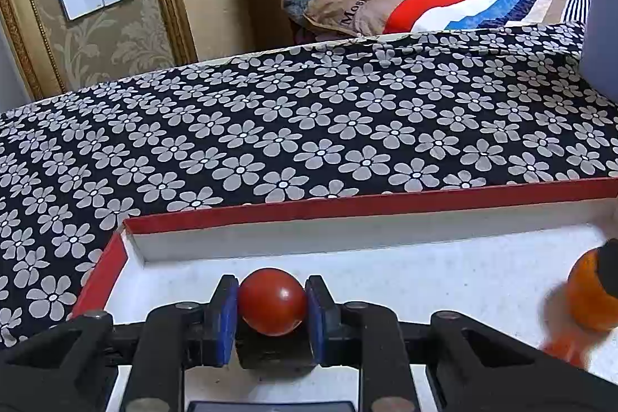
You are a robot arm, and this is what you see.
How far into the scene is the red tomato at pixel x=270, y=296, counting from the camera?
approx. 0.135 meters
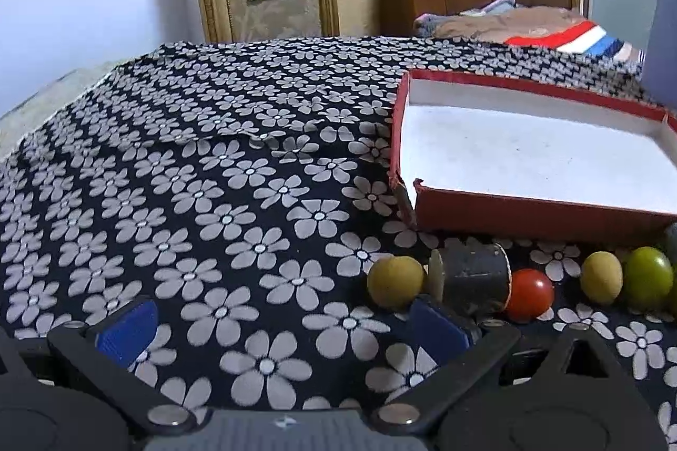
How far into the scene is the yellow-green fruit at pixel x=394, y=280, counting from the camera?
approx. 0.174 meters
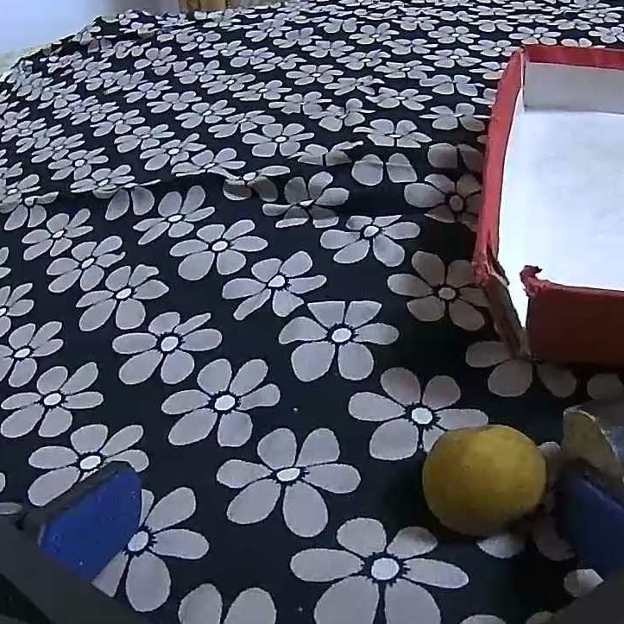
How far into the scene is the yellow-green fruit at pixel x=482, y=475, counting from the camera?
approx. 0.139 meters
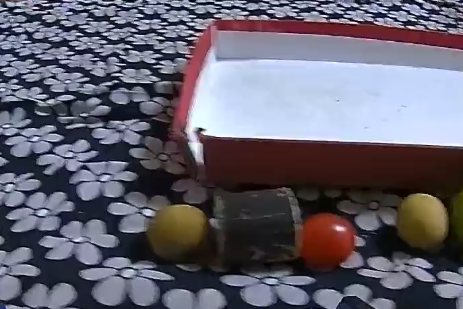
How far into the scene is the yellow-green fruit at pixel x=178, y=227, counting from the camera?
approx. 0.226 meters
